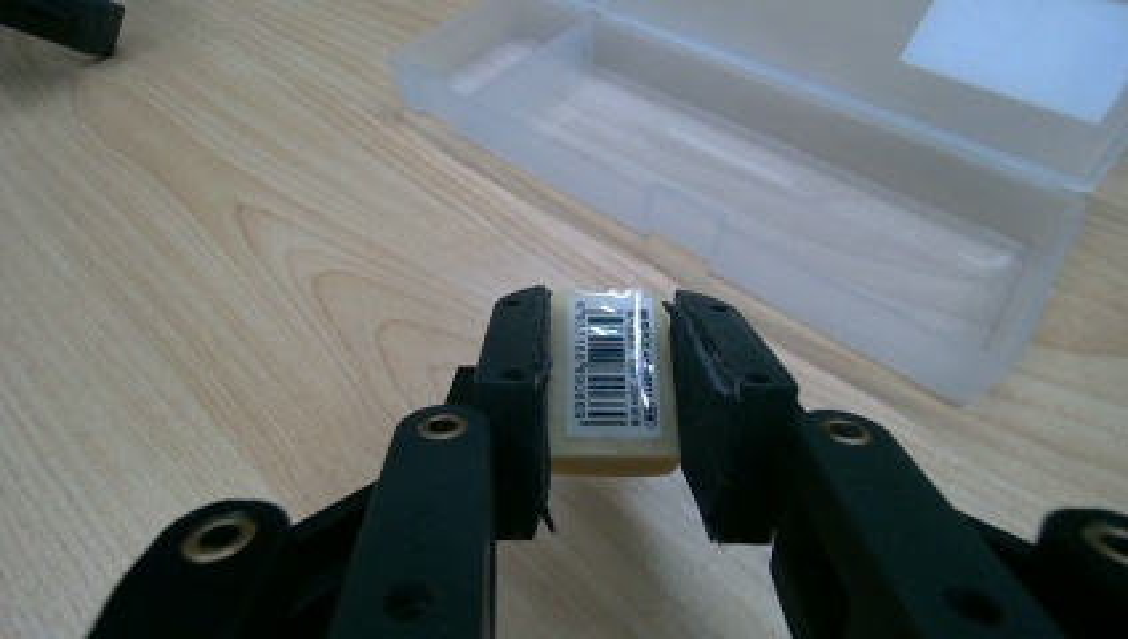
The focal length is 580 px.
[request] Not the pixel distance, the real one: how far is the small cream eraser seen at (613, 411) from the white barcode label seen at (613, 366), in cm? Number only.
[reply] 0.8
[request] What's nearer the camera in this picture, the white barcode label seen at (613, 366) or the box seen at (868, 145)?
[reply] white barcode label
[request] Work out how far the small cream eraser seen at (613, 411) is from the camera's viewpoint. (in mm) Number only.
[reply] 94
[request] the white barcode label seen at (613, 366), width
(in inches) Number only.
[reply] 0.6
